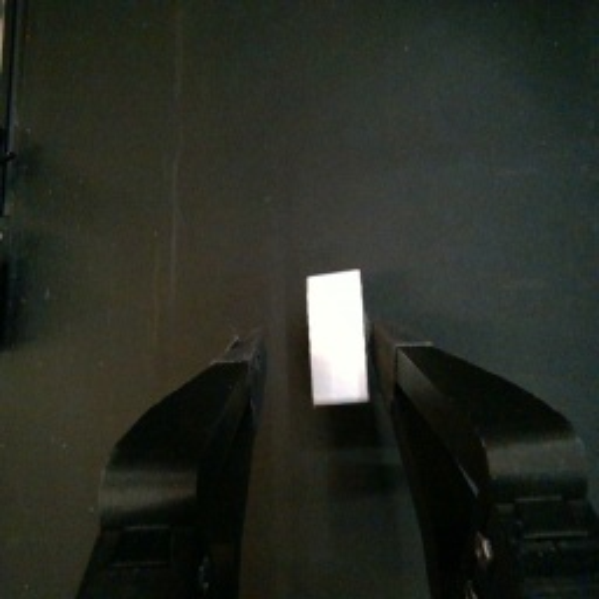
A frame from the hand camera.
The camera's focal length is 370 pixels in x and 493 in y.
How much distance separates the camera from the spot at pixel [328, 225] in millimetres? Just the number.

161

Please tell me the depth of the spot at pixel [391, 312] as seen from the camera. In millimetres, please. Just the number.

152

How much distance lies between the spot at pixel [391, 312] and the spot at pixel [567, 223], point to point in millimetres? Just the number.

75

